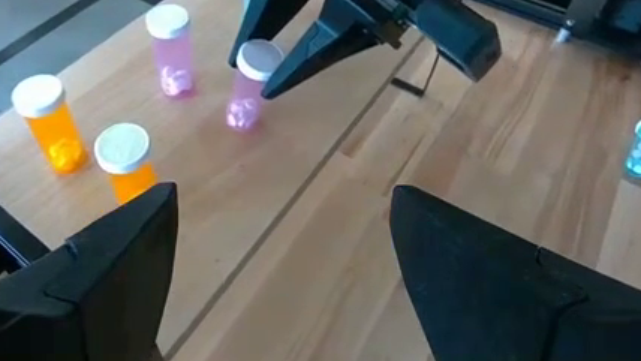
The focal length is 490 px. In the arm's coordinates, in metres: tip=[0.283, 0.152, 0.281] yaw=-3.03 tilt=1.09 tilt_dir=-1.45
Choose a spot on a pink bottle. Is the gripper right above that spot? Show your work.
Pink bottle: pixel (258, 54)
Going straight down, the gripper lands: below the image
Error right in the image: about -0.007 m
Error up in the image: about 0.167 m
Image right, in the arm's axes = (cos(yaw), sin(yaw)) = (cos(-3.03), sin(-3.03)) = (-0.994, -0.111)
Image up, in the arm's axes = (-sin(yaw), cos(yaw)) = (0.111, -0.994)
Move = error right * image right + error up * image up = -0.007 * (-0.994, -0.111) + 0.167 * (0.111, -0.994) = (0.025, -0.165) m
Goal = tip + move = (0.283, 0.152) + (0.025, -0.165) = (0.308, -0.013) m
Distance to move = sqrt(0.025^2 + (-0.165)^2) = 0.167 m
Lined up (within 0.02 m)? 0.167 >= 0.02, so no
